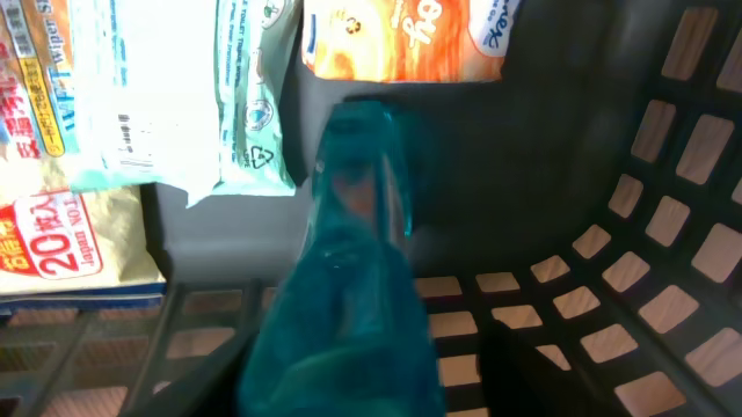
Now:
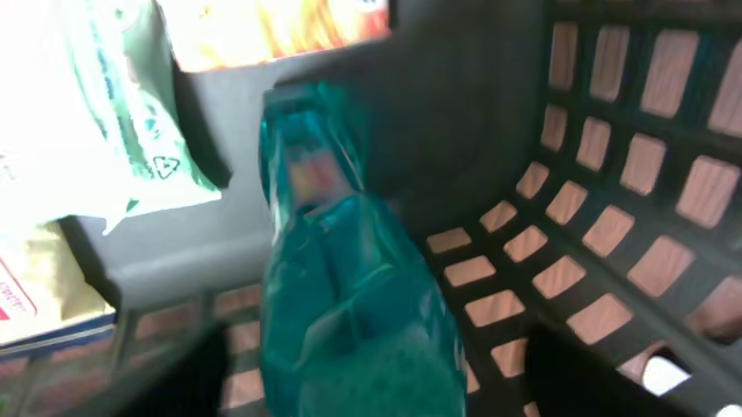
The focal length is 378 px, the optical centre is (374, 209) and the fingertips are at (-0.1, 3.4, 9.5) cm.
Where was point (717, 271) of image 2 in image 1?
out of view
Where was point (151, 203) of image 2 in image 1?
[235, 186]
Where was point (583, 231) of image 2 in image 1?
[640, 303]
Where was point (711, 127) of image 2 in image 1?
out of view
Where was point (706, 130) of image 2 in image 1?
out of view
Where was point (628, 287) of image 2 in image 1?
[685, 372]
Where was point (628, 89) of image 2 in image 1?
[720, 181]
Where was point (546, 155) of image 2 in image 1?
[610, 221]
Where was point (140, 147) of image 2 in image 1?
[245, 135]
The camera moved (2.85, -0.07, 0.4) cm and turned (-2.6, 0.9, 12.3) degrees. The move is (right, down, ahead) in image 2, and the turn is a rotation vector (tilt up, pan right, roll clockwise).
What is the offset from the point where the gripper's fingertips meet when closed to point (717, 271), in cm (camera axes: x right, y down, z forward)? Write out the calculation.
Same point in image 1: out of view, so can't triangulate
Depth by eye ≈ 12.2 cm
Right of the camera = (x − centre x) × depth ÷ focal length = (717 − 374) × 12.2 ÷ 378 = 11.1 cm
Down from the camera = (y − centre y) × depth ÷ focal length = (271 − 209) × 12.2 ÷ 378 = 2.0 cm
Offset = (right, down, depth) − fingertips = (11.1, 2.0, 12.2) − (-0.1, 3.4, 9.5) = (11.2, -1.4, 2.7) cm
Between the fingers? no
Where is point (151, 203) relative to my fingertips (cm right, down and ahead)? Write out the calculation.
Same point in image 1: (235, 186)
Lens distortion: small
Without the rotation = (235, 186) rotated by (2.6, -0.9, -12.3) degrees = (224, 200)
Shift in x = 224 − 151 = 73 px
Pixels from centre = 224 − 374 = -150 px
Depth = (focal length × move right − pixels from centre × move ahead) ÷ shift = (378 × 2.85 − (-150) × 0.4) ÷ 73 = (1077.3 − (-60)) ÷ 73 = 1137.3 ÷ 73 = 15.6 cm
Right of the camera = (x − centre x) × depth ÷ focal length = (151 − 374) × 15.6 ÷ 378 = -9.2 cm
Down from the camera = (y − centre y) × depth ÷ focal length = (203 − 209) × 15.6 ÷ 378 = -0.2 cm
Offset = (right, down, depth) − fingertips = (-9.2, -0.2, 15.6) − (-0.1, 3.4, 9.5) = (-9.1, -3.6, 6.1) cm
Between the fingers? no
